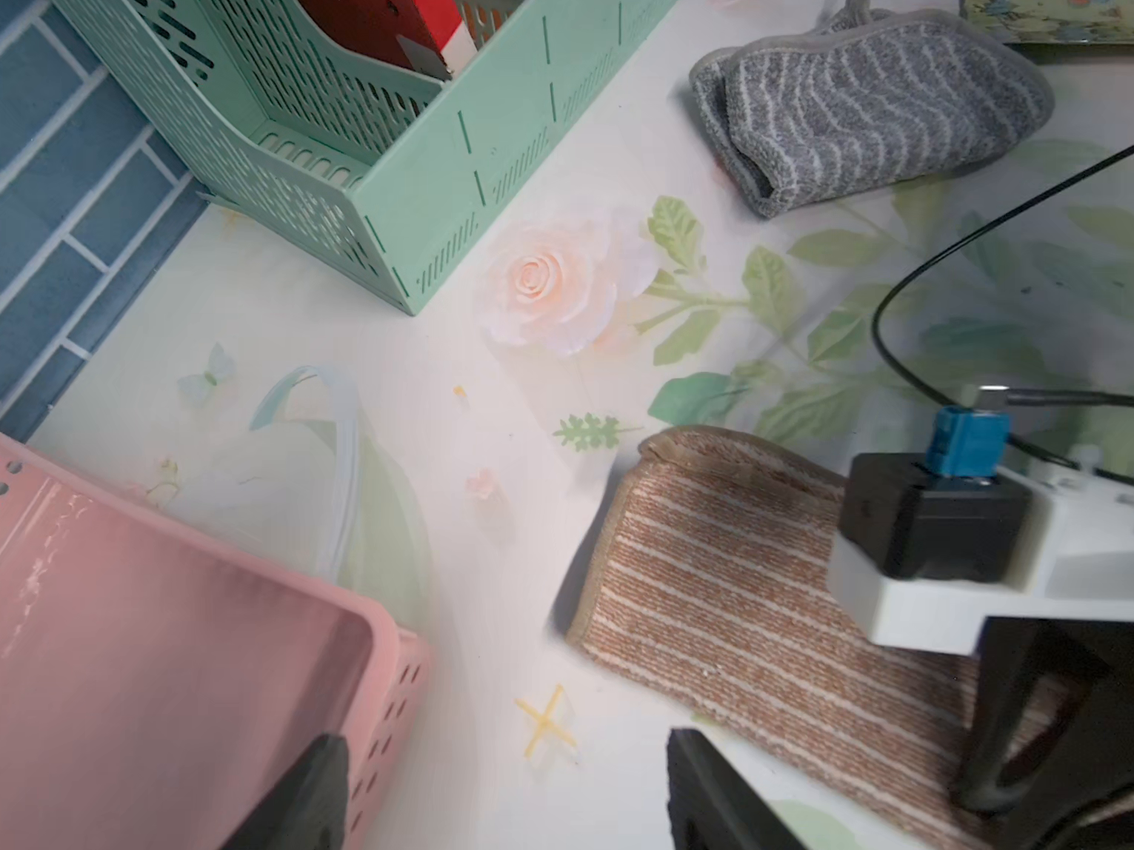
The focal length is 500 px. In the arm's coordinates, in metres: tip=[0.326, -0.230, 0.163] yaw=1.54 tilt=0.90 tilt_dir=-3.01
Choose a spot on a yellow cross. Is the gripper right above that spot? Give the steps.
Yellow cross: at (540, 717)
Where the gripper would land: (580, 698)
Offset right in the image ≈ -0.020 m
Offset up in the image ≈ -0.008 m
Image right, in the arm's axes = (cos(yaw), sin(yaw)) = (cos(1.54), sin(1.54)) = (0.031, 1.000)
Image up, in the arm's axes = (-sin(yaw), cos(yaw)) = (-1.000, 0.031)
Move = offset right × image right + offset up × image up = -0.020 × (0.031, 1.000) + (-0.008) × (-1.000, 0.031) = (0.007, -0.020) m
Goal = tip + move = (0.326, -0.230) + (0.007, -0.020) = (0.333, -0.250) m
Distance to move = √(0.007² + (-0.020)²) = 0.021 m
Lined up (within 0.02 m)? 0.021 ≥ 0.02, so no
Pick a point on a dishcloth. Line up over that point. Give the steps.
Dishcloth: at (708, 612)
Where the gripper would land: (580, 698)
Offset right in the image ≈ 0.061 m
Offset up in the image ≈ 0.033 m
Image right, in the arm's axes = (cos(yaw), sin(yaw)) = (cos(1.54), sin(1.54)) = (0.031, 1.000)
Image up, in the arm's axes = (-sin(yaw), cos(yaw)) = (-1.000, 0.031)
Move = offset right × image right + offset up × image up = 0.061 × (0.031, 1.000) + 0.033 × (-1.000, 0.031) = (-0.031, 0.062) m
Goal = tip + move = (0.326, -0.230) + (-0.031, 0.062) = (0.295, -0.168) m
Distance to move = √((-0.031)² + 0.062²) = 0.069 m
Lined up already (within 0.02 m)? 0.069 ≥ 0.02, so no
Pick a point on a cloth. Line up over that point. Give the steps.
Cloth: at (875, 100)
Where the gripper would land: (580, 698)
Offset right in the image ≈ 0.191 m
Offset up in the image ≈ 0.293 m
Image right, in the arm's axes = (cos(yaw), sin(yaw)) = (cos(1.54), sin(1.54)) = (0.031, 1.000)
Image up, in the arm's axes = (-sin(yaw), cos(yaw)) = (-1.000, 0.031)
Move = offset right × image right + offset up × image up = 0.191 × (0.031, 1.000) + 0.293 × (-1.000, 0.031) = (-0.287, 0.200) m
Goal = tip + move = (0.326, -0.230) + (-0.287, 0.200) = (0.039, -0.030) m
Distance to move = √((-0.287)² + 0.200²) = 0.350 m
Lined up already (within 0.02 m)? 0.350 ≥ 0.02, so no
